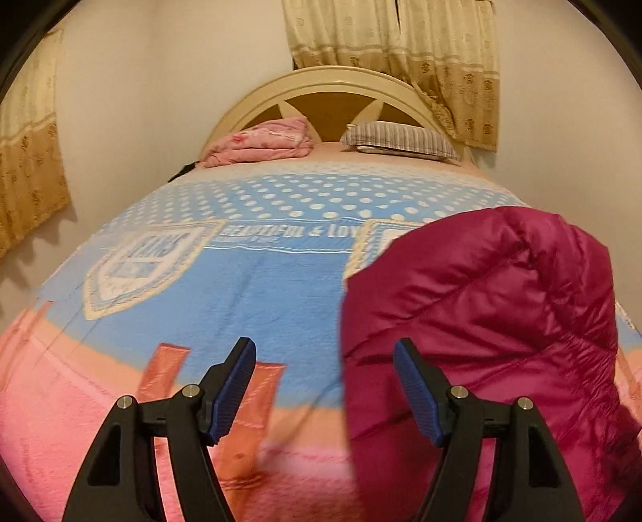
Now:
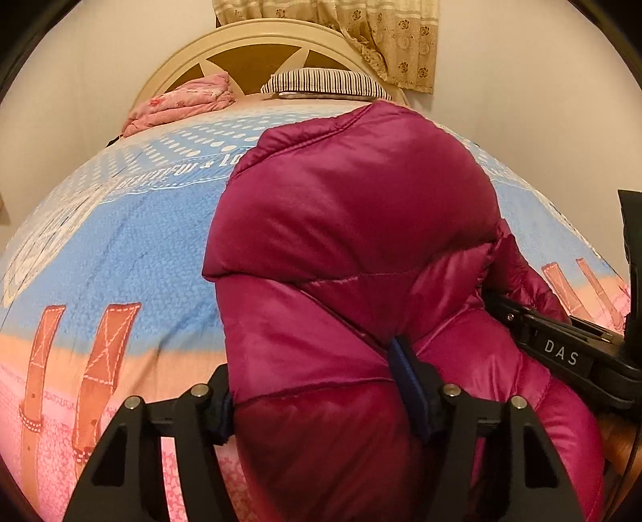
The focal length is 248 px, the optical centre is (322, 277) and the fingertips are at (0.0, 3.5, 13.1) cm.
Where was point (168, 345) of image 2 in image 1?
[321, 402]
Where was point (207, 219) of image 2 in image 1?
[334, 295]
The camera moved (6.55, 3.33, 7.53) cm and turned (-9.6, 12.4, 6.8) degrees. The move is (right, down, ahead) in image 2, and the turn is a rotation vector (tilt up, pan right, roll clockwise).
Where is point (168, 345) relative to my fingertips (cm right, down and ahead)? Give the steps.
In image 1: (321, 402)
Lens distortion: too large to triangulate
Depth ≈ 13.5 cm
Right of the camera ≈ -10.1 cm
Down from the camera ≈ 4.4 cm
From the fingertips = (right, down, depth) − fingertips = (-10.1, 4.4, 13.5) − (0.0, 3.5, 13.1) = (-10.1, 0.9, 0.4) cm
Between the fingers? no
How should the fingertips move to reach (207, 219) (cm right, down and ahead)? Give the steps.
In image 1: (334, 295)
Lens distortion: too large to triangulate
Depth ≈ 23.1 cm
Right of the camera ≈ -11.9 cm
Down from the camera ≈ -6.0 cm
From the fingertips = (right, down, depth) − fingertips = (-11.9, -6.0, 23.1) − (0.0, 3.5, 13.1) = (-11.9, -9.5, 10.0) cm
Between the fingers? no
